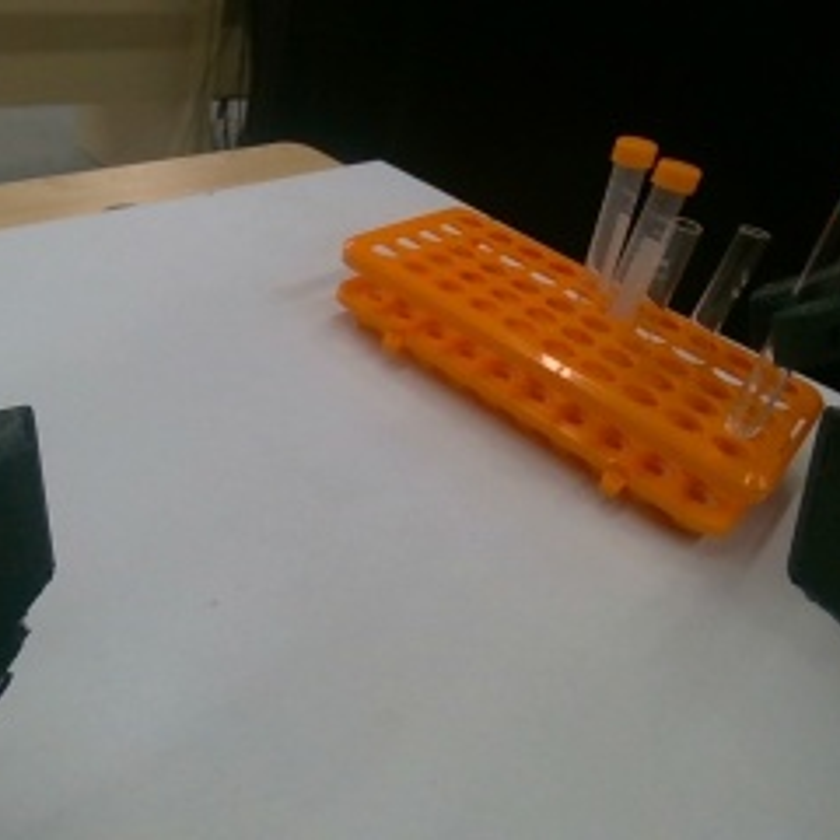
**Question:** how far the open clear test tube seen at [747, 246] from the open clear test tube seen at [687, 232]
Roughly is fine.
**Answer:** 35 millimetres

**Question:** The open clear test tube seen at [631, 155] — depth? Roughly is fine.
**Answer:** 389 millimetres

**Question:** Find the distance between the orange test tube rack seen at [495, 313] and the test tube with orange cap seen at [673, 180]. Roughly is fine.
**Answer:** 106 millimetres

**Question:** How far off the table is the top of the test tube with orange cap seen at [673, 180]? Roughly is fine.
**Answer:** 131 millimetres

